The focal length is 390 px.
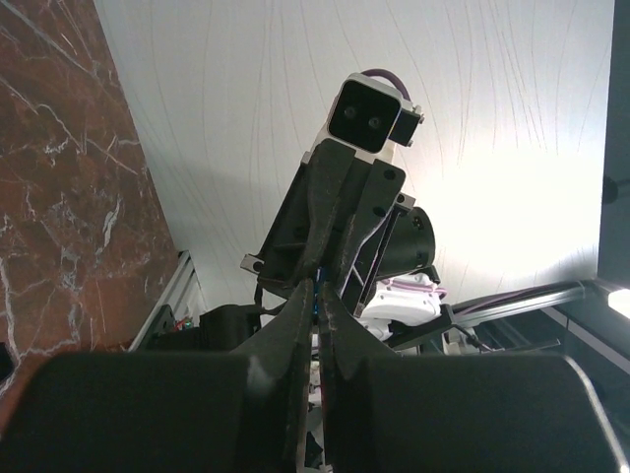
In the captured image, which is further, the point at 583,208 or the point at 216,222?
the point at 583,208

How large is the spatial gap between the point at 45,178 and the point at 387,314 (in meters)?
0.391

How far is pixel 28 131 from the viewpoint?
1.180ft

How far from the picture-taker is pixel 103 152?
50.5cm

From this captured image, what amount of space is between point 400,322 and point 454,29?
53.8cm

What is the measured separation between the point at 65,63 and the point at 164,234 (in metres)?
0.299

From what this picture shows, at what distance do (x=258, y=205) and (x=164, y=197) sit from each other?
0.587 feet

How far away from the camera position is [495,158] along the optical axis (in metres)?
0.783

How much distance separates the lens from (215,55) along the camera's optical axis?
66.8 cm

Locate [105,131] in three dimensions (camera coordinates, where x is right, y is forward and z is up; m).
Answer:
(-0.288, 0.522, 0.145)

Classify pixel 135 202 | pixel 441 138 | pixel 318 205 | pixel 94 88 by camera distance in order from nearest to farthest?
pixel 318 205 → pixel 94 88 → pixel 135 202 → pixel 441 138

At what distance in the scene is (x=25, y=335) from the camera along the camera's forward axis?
0.302 metres

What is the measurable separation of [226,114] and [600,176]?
31.28 inches

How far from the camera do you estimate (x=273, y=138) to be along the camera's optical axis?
730 mm

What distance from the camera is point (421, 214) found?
0.327 metres

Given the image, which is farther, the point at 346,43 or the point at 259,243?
the point at 259,243

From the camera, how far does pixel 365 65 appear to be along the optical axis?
27.52 inches

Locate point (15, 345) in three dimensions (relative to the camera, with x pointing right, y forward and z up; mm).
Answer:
(-229, 289, -82)

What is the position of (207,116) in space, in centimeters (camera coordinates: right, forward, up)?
(-20.0, 70.2, 22.1)

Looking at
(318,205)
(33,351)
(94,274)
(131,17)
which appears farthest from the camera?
(131,17)

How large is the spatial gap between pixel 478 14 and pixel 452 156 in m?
0.253

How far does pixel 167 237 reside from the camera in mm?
680
